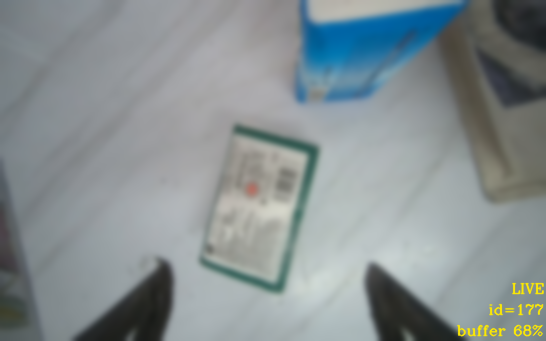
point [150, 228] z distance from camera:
25.8 centimeters.
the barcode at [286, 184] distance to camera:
18.8 centimeters.
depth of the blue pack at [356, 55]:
13.6 centimeters.
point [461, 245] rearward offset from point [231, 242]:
3.6 centimeters.
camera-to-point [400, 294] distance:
7.5 centimeters.
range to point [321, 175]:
23.9 centimeters.
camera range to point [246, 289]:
24.8 centimeters.
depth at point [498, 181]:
22.2 centimeters.
